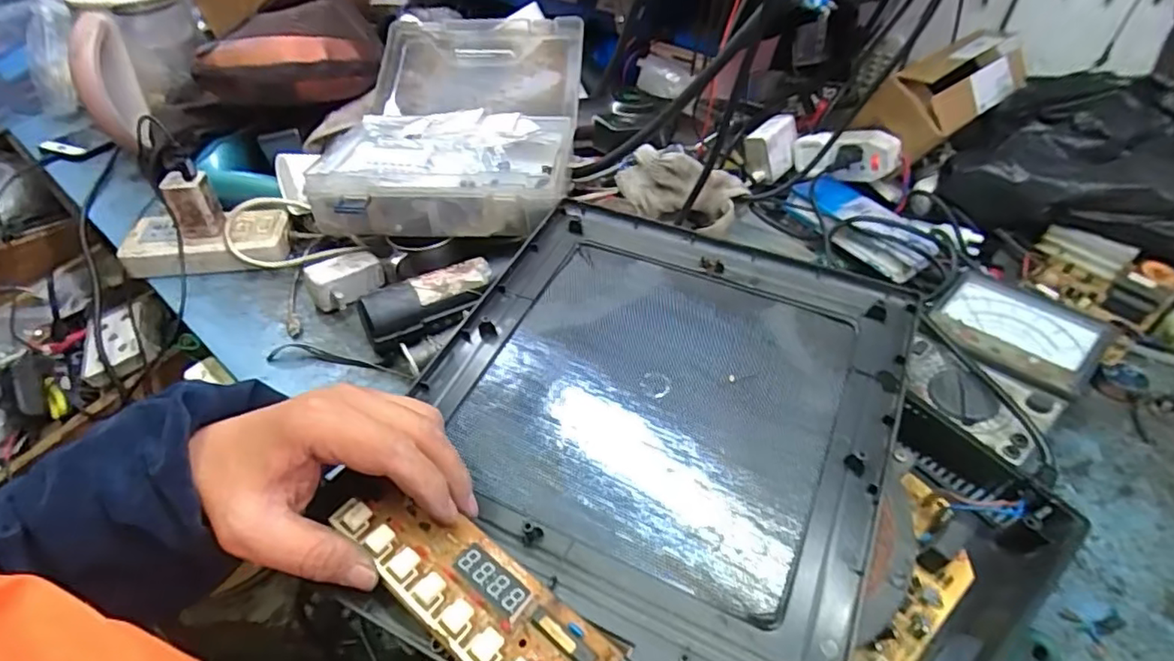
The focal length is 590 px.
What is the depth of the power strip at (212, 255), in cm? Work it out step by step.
Endpoints: (117, 249), (288, 237)
True size ~ 17.6 cm
Size in pixels = sqrt((288 - 117)**2 + (249 - 237)**2) = 171 px
Distance from the camera = focal length * true size / size in pixels = 590 * 17.6 / 171 = 60.7 cm
